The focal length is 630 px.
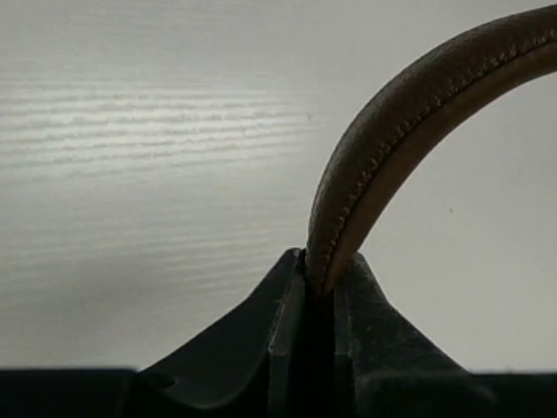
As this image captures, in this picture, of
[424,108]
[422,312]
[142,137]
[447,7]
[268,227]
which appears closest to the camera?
[424,108]

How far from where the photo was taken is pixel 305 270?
0.126 m

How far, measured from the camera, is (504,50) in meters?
0.114

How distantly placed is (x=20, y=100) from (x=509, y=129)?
1.015 ft

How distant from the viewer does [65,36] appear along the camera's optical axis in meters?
0.292

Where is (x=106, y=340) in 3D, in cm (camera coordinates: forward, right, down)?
(28.9, -7.5, 5.8)

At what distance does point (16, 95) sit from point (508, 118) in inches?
12.20

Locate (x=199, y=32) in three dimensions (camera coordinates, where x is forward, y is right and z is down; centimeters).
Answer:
(32.3, -3.9, -8.9)

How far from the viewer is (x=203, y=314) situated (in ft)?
1.020

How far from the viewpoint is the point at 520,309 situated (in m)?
0.416

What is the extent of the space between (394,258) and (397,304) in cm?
2.7

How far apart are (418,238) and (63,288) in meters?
0.203

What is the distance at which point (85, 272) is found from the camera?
288 mm

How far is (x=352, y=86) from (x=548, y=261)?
0.650 feet

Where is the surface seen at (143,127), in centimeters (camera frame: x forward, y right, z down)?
(30.5, -6.3, -3.9)

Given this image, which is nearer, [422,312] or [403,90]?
[403,90]

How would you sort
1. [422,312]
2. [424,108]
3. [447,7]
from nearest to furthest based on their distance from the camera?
[424,108], [422,312], [447,7]

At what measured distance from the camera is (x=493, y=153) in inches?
16.38

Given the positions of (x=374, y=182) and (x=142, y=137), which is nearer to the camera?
(x=374, y=182)

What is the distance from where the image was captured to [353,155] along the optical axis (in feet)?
0.393

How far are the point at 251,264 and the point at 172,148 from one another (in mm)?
70

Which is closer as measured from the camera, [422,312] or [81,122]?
[81,122]

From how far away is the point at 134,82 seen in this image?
1.001ft
